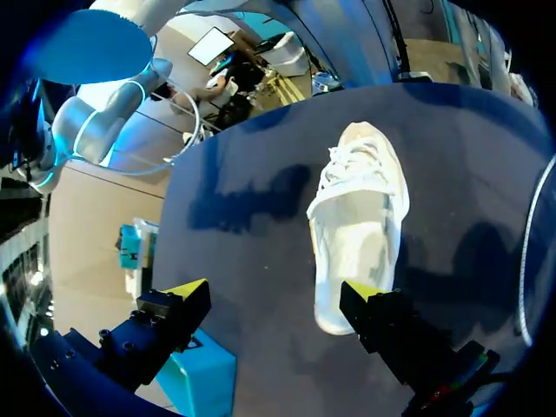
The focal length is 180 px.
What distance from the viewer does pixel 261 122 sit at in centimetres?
45.7

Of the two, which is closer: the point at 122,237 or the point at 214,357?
the point at 214,357

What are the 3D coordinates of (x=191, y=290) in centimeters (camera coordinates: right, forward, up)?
(-4.4, 8.2, -4.0)

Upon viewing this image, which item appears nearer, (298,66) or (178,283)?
(178,283)

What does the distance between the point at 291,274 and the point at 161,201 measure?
2114mm

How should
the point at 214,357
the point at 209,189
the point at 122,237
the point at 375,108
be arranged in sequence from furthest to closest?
the point at 122,237, the point at 209,189, the point at 214,357, the point at 375,108

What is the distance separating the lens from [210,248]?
465mm

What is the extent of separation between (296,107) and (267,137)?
10.7 cm

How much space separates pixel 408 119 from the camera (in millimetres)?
230

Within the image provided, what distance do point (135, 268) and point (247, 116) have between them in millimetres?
1902

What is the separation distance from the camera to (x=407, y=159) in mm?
227

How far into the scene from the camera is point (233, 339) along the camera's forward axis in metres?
0.35

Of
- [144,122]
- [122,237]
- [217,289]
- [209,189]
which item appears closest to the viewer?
[217,289]

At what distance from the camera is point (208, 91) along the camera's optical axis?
1412mm

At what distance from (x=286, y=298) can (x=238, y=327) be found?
155mm

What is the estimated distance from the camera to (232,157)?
0.50m

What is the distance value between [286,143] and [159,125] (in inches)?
75.99

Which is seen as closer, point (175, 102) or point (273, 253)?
point (273, 253)

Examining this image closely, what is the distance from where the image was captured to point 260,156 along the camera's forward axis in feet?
1.40

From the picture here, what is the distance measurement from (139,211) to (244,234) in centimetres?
196.7

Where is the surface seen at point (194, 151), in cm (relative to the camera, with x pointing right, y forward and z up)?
(-34.8, 69.4, 25.9)

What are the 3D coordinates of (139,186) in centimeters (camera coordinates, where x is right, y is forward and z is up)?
(-154.6, 163.9, 29.9)

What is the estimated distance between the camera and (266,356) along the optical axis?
290 millimetres
